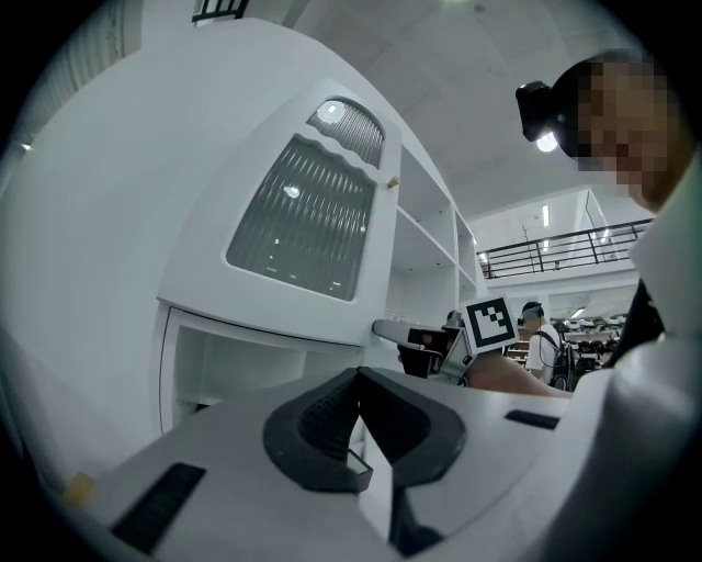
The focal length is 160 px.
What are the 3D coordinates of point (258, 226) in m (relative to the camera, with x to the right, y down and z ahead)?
(-0.120, -0.071, 0.187)

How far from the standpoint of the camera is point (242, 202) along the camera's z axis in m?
0.17

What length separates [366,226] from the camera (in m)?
0.29

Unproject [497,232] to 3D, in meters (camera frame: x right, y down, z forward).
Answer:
(4.145, -1.449, 3.764)

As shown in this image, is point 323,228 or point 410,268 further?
point 410,268

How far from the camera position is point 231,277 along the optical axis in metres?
0.16

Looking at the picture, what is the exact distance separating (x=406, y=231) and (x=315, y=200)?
302mm

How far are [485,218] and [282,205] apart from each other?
19.027 feet

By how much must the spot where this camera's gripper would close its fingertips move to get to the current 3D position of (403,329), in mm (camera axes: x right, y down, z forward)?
(63, 14, 114)

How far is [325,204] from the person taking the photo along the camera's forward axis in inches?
9.70

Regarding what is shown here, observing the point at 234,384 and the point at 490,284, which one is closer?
the point at 234,384

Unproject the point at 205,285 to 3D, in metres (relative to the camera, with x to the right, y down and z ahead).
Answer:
(-0.156, 0.004, 0.141)

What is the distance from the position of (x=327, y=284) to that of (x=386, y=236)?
15.2cm

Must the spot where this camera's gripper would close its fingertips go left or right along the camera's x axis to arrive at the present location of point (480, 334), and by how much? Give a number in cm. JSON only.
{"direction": "right", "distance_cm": 14.1}

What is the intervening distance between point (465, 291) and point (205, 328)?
0.95 m

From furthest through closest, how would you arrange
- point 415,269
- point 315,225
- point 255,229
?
point 415,269, point 315,225, point 255,229

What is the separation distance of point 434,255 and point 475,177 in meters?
4.31

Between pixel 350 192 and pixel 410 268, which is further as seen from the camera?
pixel 410 268

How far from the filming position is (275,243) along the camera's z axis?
200 millimetres

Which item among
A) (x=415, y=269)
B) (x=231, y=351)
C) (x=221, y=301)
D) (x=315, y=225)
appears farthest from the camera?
(x=415, y=269)

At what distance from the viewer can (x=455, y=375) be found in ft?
0.55

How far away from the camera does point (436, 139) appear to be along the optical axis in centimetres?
260.7

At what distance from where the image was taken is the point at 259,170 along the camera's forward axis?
0.604 ft

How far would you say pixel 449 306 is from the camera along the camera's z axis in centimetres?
54.0

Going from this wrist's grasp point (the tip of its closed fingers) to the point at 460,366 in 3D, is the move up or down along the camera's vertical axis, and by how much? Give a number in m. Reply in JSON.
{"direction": "down", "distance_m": 0.045}

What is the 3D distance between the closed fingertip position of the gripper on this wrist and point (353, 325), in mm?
132

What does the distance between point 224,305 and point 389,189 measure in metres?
0.36
